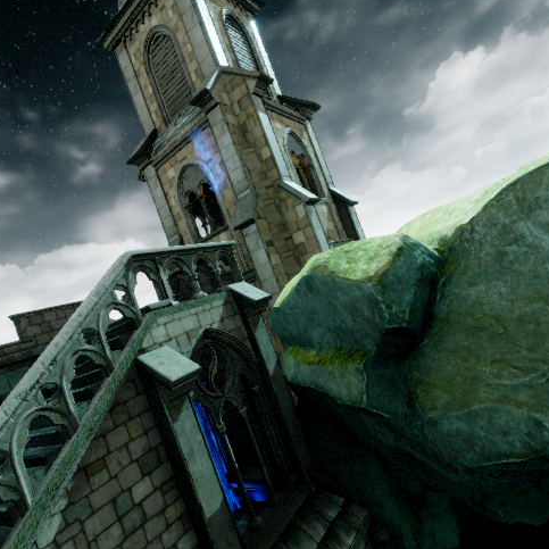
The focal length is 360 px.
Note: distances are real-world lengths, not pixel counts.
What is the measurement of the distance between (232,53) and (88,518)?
642 inches

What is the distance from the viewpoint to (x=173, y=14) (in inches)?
593

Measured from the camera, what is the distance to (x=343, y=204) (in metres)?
16.6

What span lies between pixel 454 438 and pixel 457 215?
2.93 meters

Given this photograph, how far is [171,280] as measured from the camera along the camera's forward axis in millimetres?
11521

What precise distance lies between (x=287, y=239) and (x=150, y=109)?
906 centimetres

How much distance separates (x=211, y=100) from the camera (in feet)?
43.7

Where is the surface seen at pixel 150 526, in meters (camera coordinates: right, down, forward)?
(-2.13, 4.34, 5.89)

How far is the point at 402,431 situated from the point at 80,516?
196 inches

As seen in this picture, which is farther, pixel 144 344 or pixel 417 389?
pixel 144 344

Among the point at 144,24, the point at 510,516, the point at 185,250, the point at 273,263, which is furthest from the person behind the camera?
the point at 144,24

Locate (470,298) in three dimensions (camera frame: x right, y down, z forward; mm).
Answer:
(2333, 298, 4480)

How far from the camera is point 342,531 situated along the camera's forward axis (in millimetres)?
8273

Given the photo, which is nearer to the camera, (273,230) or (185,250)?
(185,250)

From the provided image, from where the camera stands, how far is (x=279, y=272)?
1287cm

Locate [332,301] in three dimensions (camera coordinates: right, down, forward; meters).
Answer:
(0.84, 0.41, 5.38)

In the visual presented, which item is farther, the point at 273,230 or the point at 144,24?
the point at 144,24

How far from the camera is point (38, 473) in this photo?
494cm

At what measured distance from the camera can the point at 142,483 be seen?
19.8 ft

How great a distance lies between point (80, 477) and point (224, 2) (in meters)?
18.5

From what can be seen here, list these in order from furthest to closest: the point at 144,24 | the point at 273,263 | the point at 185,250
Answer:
1. the point at 144,24
2. the point at 273,263
3. the point at 185,250

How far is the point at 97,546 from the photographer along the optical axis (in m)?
5.16

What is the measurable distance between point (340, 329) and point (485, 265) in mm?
2118
